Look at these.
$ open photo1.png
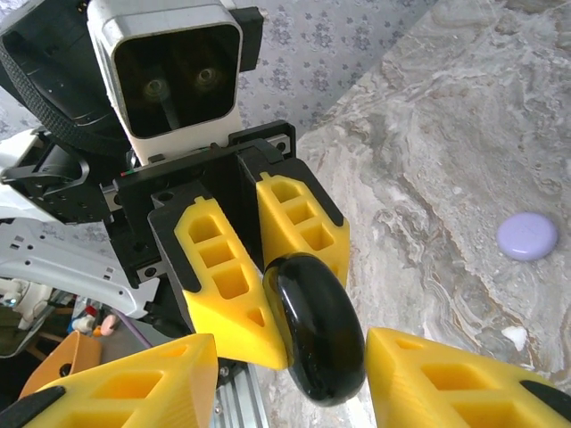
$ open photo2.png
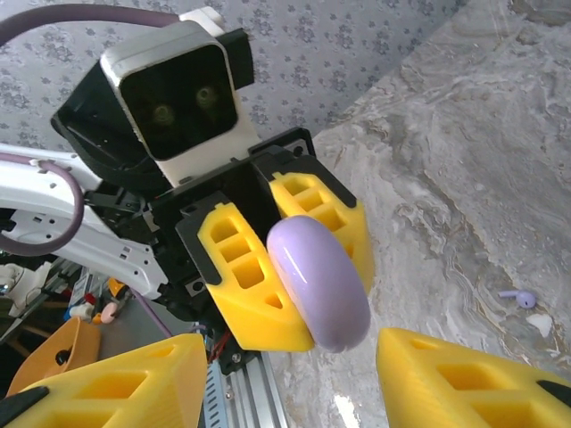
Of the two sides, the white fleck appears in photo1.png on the right.
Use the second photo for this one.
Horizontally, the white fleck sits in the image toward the right.
